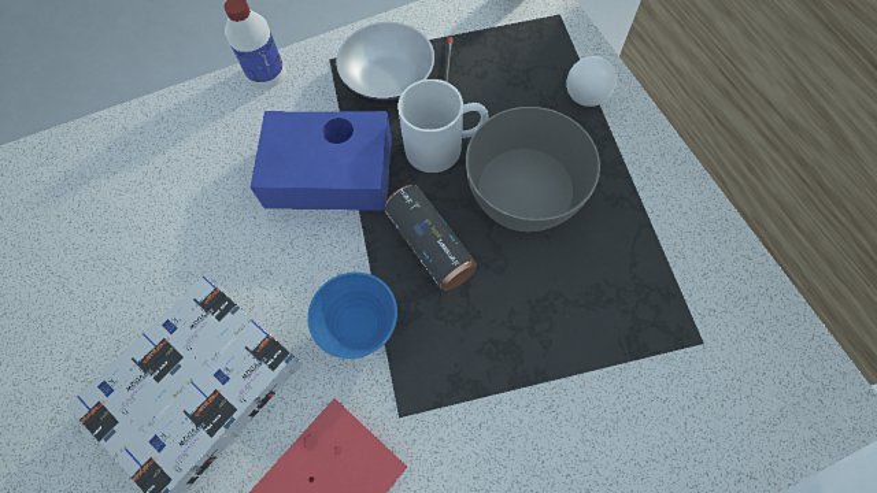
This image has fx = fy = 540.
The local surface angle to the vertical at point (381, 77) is 90 degrees.
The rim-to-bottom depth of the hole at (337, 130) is 0.040 m.
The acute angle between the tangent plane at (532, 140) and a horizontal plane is 69 degrees.
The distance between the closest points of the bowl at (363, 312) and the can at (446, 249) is 0.055 m.
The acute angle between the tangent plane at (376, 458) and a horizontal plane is 0 degrees.
